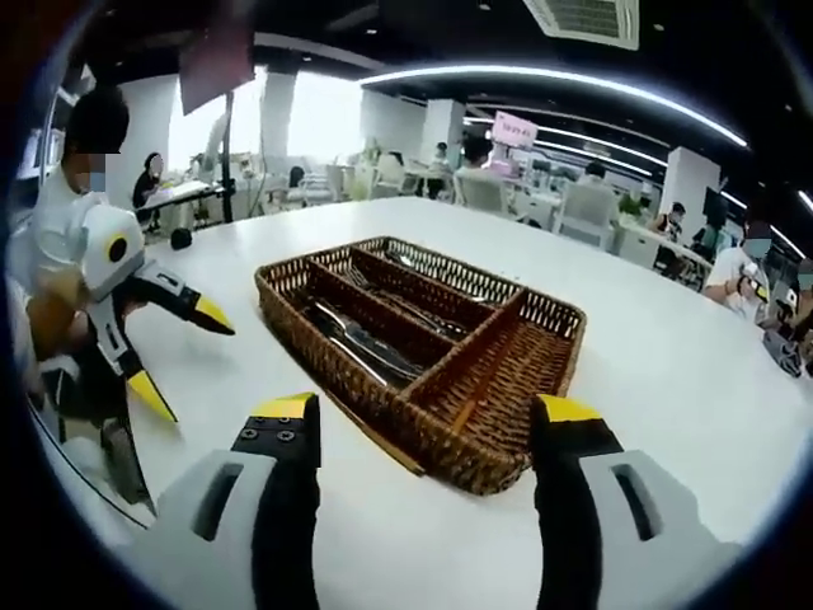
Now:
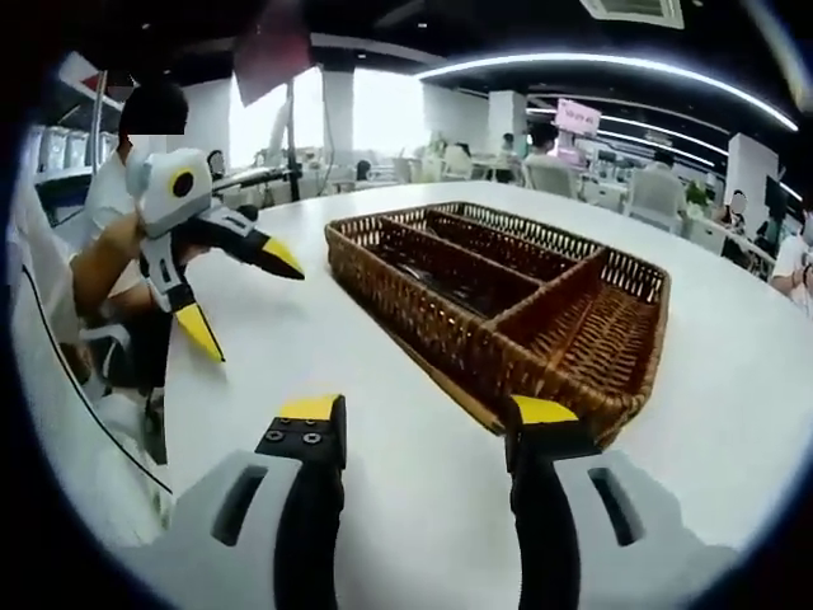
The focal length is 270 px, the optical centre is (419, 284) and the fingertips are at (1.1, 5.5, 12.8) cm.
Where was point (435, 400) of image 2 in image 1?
[365, 449]
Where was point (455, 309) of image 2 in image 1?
[374, 380]
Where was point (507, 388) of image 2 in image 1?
[423, 442]
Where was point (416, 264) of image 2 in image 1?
[342, 310]
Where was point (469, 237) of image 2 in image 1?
[392, 276]
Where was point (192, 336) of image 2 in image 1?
[145, 401]
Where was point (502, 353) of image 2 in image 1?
[415, 421]
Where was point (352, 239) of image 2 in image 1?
[281, 285]
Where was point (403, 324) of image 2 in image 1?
[332, 379]
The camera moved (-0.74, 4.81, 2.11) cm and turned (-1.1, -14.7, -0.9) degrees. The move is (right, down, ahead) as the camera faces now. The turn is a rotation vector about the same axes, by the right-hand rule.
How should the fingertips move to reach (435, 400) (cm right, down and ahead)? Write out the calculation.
In image 1: (365, 449)
Lens distortion: too large to triangulate
Estimated depth ≈ 15.6 cm
Right of the camera ≈ 1.0 cm
Down from the camera ≈ 7.2 cm
Offset = (right, down, depth) - fingertips = (1.0, 7.2, 15.6) - (1.1, 5.5, 12.8) = (-0.1, 1.7, 2.8) cm
Would the fingertips close on that exact spot? no
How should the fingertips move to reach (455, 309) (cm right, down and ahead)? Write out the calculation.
In image 1: (374, 380)
Lens distortion: too large to triangulate
Estimated depth ≈ 15.9 cm
Right of the camera = (x - centre x) · depth / focal length = (455 - 419) · 15.9 / 270 = 2.1 cm
Down from the camera = (y - centre y) · depth / focal length = (309 - 284) · 15.9 / 270 = 1.5 cm
Offset = (right, down, depth) - fingertips = (2.1, 1.5, 15.9) - (1.1, 5.5, 12.8) = (1.0, -4.0, 3.1) cm
Would the fingertips close on that exact spot? no
